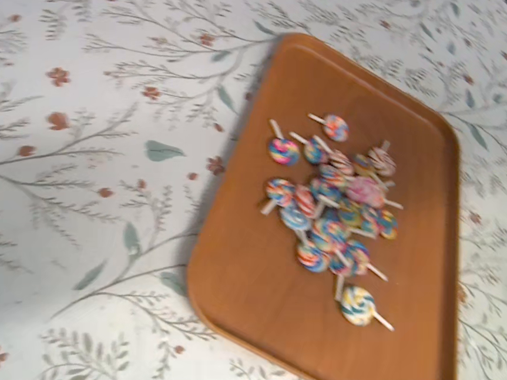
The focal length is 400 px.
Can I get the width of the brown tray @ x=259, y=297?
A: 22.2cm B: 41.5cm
A

